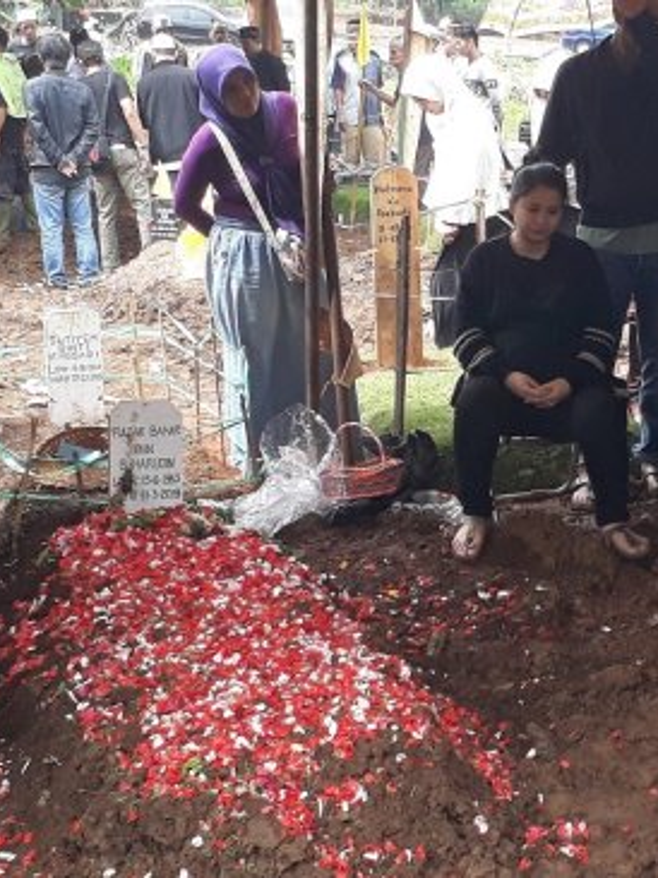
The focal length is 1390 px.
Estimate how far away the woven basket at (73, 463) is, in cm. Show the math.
Edge pixels: (28, 461), (108, 461)
Physical size ≈ 33.1 cm
Size in the image = 108 - 28 = 80 px
Depth = focal length · physical size / size in the image = 1390 · 33.1 / 80 = 575.1 cm
